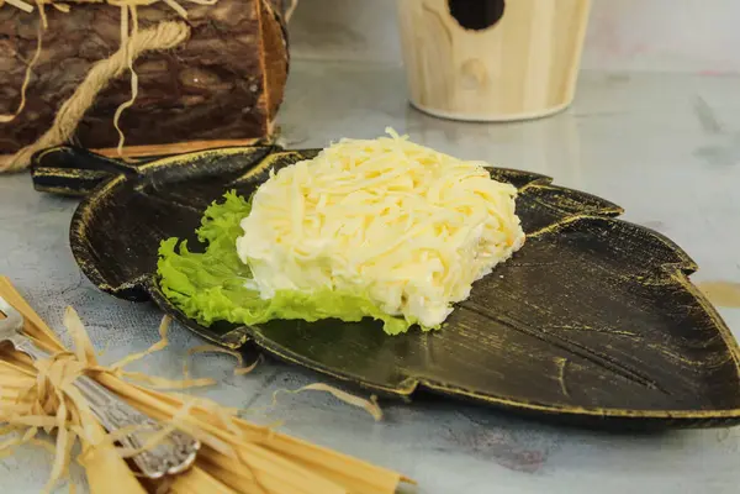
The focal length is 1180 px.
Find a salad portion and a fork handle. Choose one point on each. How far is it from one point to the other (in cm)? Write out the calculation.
Salad portion: at (348, 241), depth ≈ 44.0 cm
Fork handle: at (125, 418), depth ≈ 37.3 cm
Offset across the image ≈ 8.9 cm
Depth offset = 44.0 − 37.3 = 6.7 cm
Total distance = √(offset across the image² + depth offset²) = √(8.9² + 6.7²) = 11.1 cm
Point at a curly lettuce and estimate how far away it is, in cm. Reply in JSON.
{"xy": [230, 280], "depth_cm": 45.8}
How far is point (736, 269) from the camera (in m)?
0.506
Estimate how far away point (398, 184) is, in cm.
46.7
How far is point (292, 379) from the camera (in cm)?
42.3
